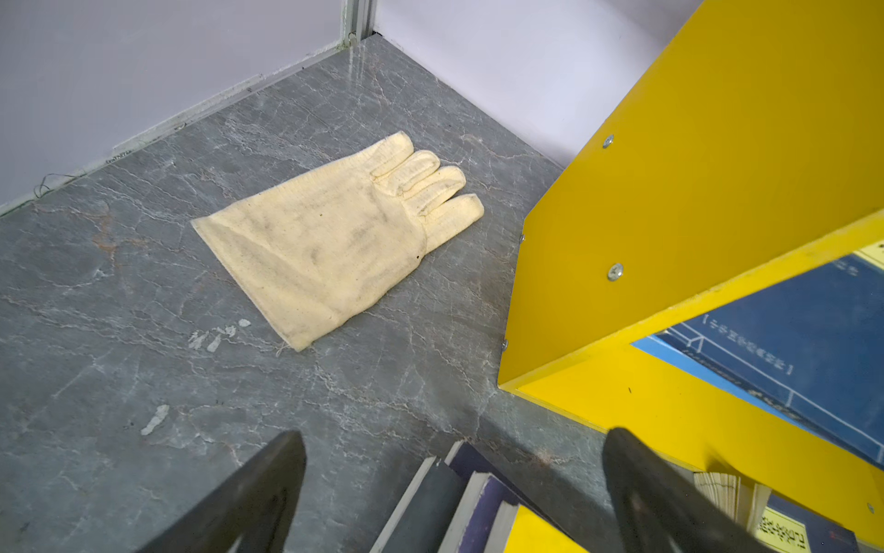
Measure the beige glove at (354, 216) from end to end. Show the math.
Real span ≈ 23.0 cm
Endpoints: (241, 289), (440, 162)
Span in the image = √((440 − 241)² + (289 − 162)²) = 236 px
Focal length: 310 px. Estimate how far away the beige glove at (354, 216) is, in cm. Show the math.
Distance from the camera = focal length × real span / span in the image = 310 × 23.0 / 236 = 30.2 cm
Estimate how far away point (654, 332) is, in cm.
15.2
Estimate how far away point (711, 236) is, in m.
0.131
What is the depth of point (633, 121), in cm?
23.1
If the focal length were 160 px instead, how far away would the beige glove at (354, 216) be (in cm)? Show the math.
Distance from the camera = focal length × real span / span in the image = 160 × 23.0 / 236 = 15.6 cm
